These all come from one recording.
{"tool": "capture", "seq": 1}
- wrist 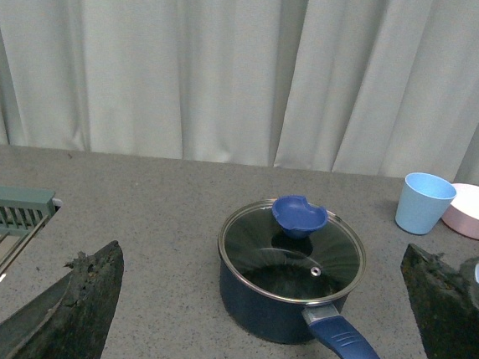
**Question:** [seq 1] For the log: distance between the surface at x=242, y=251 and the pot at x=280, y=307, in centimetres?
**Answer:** around 8.2 centimeters

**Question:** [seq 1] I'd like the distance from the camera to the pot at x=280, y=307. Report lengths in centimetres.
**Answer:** around 32.7 centimeters

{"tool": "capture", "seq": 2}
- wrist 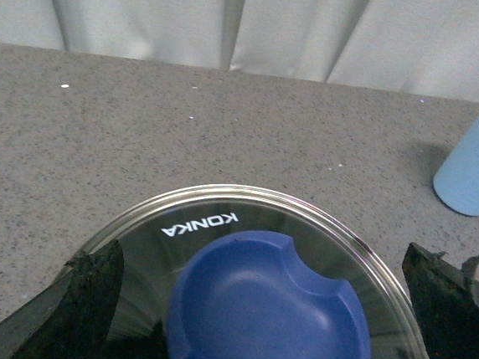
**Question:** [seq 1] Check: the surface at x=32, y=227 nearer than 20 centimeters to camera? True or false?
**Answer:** false

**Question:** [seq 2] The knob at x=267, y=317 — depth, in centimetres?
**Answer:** around 9.8 centimeters

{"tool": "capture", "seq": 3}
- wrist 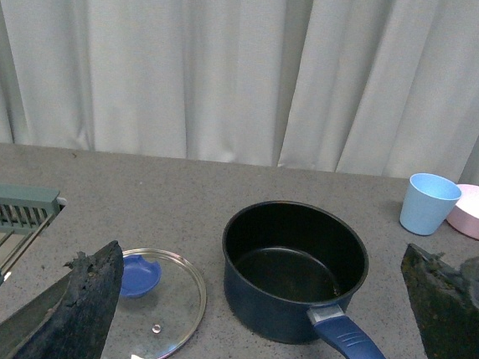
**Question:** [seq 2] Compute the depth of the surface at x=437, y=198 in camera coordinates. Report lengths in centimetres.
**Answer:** around 33.2 centimeters

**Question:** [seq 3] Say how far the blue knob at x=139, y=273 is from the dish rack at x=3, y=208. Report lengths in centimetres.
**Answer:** around 37.9 centimeters

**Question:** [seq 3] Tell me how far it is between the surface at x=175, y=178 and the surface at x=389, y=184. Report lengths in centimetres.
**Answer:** around 44.0 centimeters

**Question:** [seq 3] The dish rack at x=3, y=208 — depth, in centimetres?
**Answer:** around 58.6 centimeters

